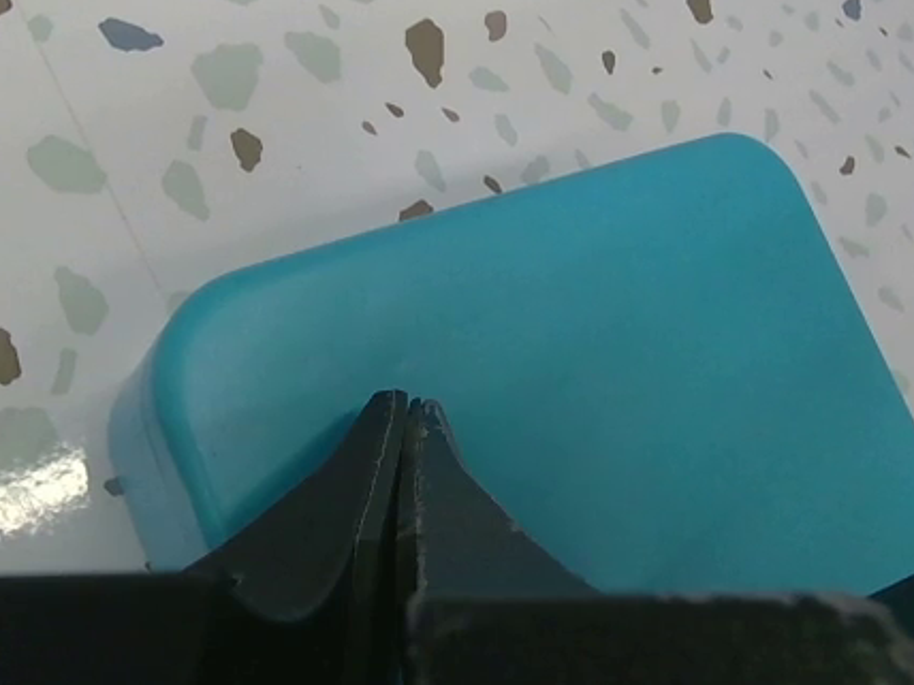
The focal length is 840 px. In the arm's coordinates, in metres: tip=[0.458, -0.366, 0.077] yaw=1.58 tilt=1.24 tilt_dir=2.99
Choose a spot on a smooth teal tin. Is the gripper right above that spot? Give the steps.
Smooth teal tin: pixel (652, 378)
Spot straight below the gripper: (294, 465)
Offset right in the image ≈ 0.055 m
Offset up in the image ≈ 0.012 m
Image right, in the arm's axes = (cos(yaw), sin(yaw)) = (cos(1.58), sin(1.58)) = (-0.009, 1.000)
Image up, in the arm's axes = (-sin(yaw), cos(yaw)) = (-1.000, -0.009)
Move = offset right · image right + offset up · image up = 0.055 · (-0.009, 1.000) + 0.012 · (-1.000, -0.009) = (-0.012, 0.055) m
Goal = tip + move = (0.458, -0.366) + (-0.012, 0.055) = (0.446, -0.311) m
Length of the move = √((-0.012)² + 0.055²) = 0.056 m
Lined up (within 0.02 m)? 0.056 ≥ 0.02, so no
